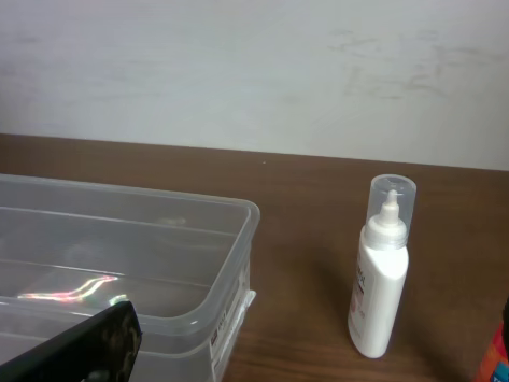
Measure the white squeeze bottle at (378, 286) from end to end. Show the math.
Actual size ≈ 14.5 cm
Endpoints: (368, 356), (395, 175)
Apparent size = sqrt((395 - 368)^2 + (356 - 175)^2) = 183 px
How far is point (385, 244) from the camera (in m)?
0.236
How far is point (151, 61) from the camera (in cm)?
58.0
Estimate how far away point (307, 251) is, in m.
0.394
